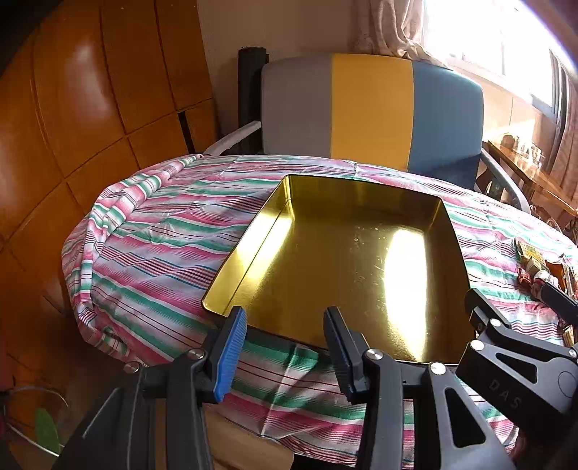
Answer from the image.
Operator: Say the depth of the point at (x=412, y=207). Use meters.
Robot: I'd estimate 0.320 m.
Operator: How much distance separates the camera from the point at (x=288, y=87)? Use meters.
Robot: Maybe 0.867 m.
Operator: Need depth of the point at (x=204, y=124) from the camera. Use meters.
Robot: That's 1.243 m.
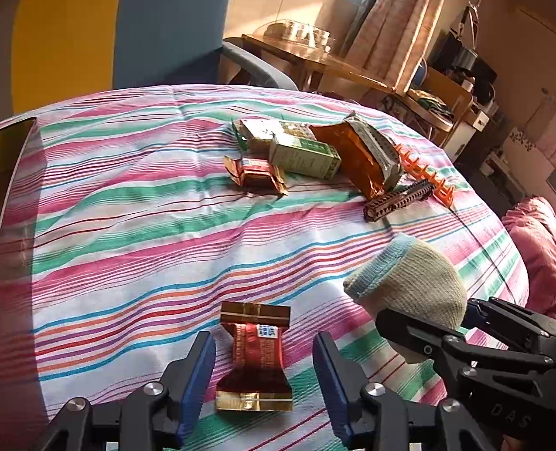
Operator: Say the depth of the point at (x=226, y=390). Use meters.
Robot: I'd estimate 0.108 m.
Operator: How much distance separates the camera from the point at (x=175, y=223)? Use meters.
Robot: Maybe 0.187 m.
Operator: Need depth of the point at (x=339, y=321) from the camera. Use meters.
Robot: That's 0.163 m.
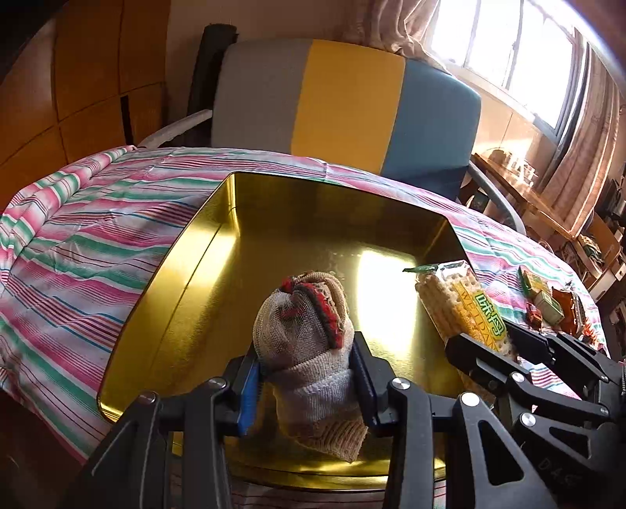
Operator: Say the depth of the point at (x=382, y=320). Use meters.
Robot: I'd estimate 0.214 m.
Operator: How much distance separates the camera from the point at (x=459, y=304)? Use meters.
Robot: Maybe 0.118 m.
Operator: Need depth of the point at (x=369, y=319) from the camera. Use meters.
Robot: That's 0.212 m.
